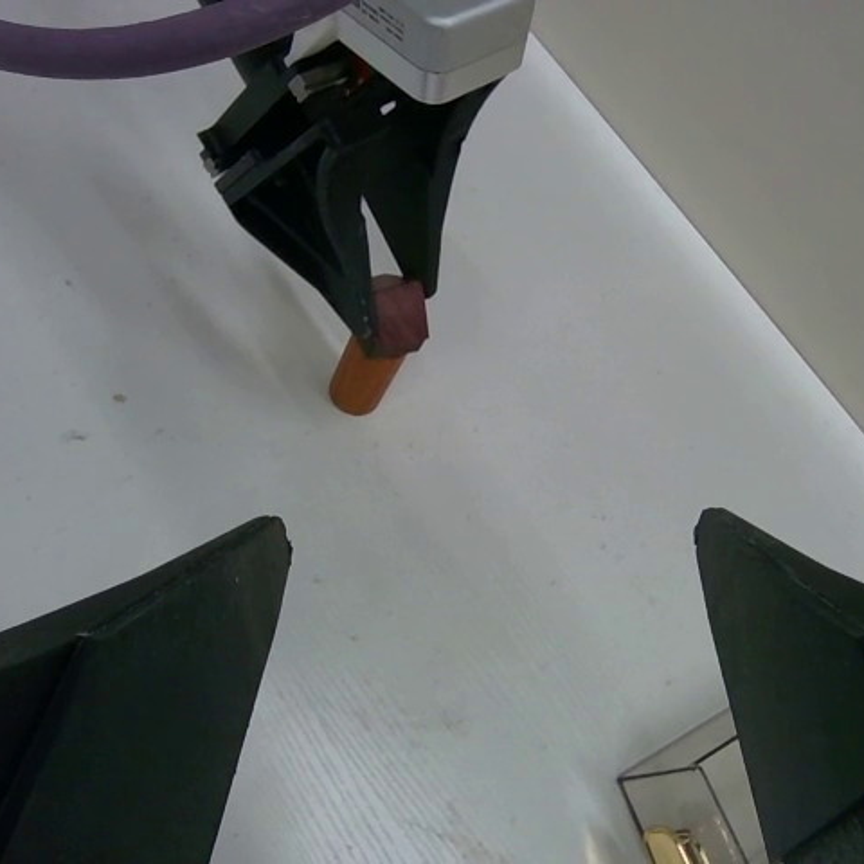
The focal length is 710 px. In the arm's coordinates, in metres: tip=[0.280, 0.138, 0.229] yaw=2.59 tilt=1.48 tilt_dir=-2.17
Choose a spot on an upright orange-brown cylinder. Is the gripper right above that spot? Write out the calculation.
Upright orange-brown cylinder: pixel (366, 377)
Going straight down, the gripper lands at: (289, 726)
Error right in the image ≈ 0.004 m
Error up in the image ≈ 0.162 m
Image right, in the arm's axes = (cos(yaw), sin(yaw)) = (cos(2.59), sin(2.59)) = (-0.852, 0.524)
Image up, in the arm's axes = (-sin(yaw), cos(yaw)) = (-0.524, -0.852)
Move = error right · image right + error up · image up = 0.004 · (-0.852, 0.524) + 0.162 · (-0.524, -0.852) = (-0.088, -0.136) m
New position = tip + move = (0.280, 0.138) + (-0.088, -0.136) = (0.192, 0.002) m
Distance to move = √((-0.088)² + (-0.136)²) = 0.162 m
Lined up (within 0.02 m)? 0.162 ≥ 0.02, so no
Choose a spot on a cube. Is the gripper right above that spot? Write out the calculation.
Cube: pixel (398, 317)
Going straight down, the gripper lands at: (289, 726)
Error right in the image ≈ 0.006 m
Error up in the image ≈ 0.164 m
Image right, in the arm's axes = (cos(yaw), sin(yaw)) = (cos(2.59), sin(2.59)) = (-0.852, 0.524)
Image up, in the arm's axes = (-sin(yaw), cos(yaw)) = (-0.524, -0.852)
Move = error right · image right + error up · image up = 0.006 · (-0.852, 0.524) + 0.164 · (-0.524, -0.852) = (-0.091, -0.137) m
New position = tip + move = (0.280, 0.138) + (-0.091, -0.137) = (0.189, 0.001) m
Distance to move = √((-0.091)² + (-0.137)²) = 0.164 m
Lined up (within 0.02 m)? 0.164 ≥ 0.02, so no
